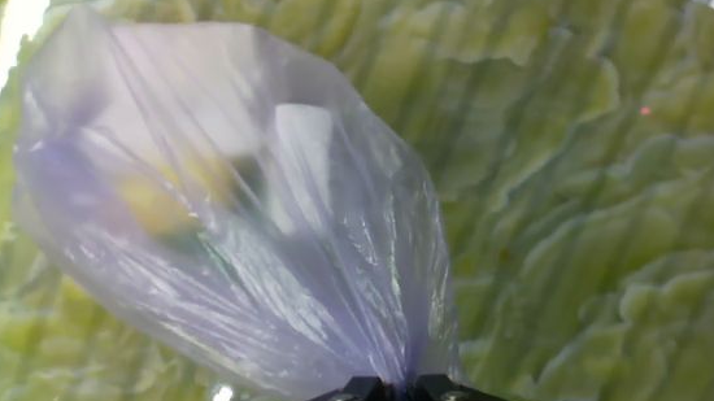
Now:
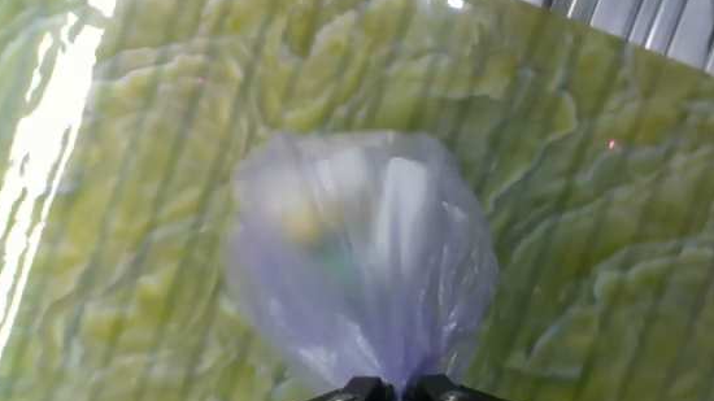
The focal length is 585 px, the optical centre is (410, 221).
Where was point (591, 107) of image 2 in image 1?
[637, 80]
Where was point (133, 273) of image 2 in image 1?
[53, 271]
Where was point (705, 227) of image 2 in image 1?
out of view
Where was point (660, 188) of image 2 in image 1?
[711, 186]
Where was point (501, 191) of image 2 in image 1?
[518, 183]
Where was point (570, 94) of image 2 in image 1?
[613, 62]
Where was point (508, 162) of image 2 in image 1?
[528, 147]
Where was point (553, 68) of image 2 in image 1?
[594, 28]
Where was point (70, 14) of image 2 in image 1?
out of view
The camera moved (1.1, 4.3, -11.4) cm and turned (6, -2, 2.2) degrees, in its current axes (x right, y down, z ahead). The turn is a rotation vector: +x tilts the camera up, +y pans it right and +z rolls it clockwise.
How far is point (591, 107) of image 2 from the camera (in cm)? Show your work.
Match in image 1: (637, 80)
Lens distortion: small
Without the rotation = (637, 80) rotated by (-6, 2, -2.2) degrees = (652, 133)
Disparity in x = 652 - 591 = 61 px
Pixels from centre = 652 - 410 = 242 px
Depth = (focal length * move right - pixels from centre * move ahead) / disparity = (585 * 1.1 - 242 * (-11.4)) / 61 = (643.5 - (-2758.8)) / 61 = 3402.3 / 61 = 55.8 cm
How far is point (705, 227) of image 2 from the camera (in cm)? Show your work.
Match in image 1: out of view, so can't triangulate
Depth by eye ~ 57.1 cm
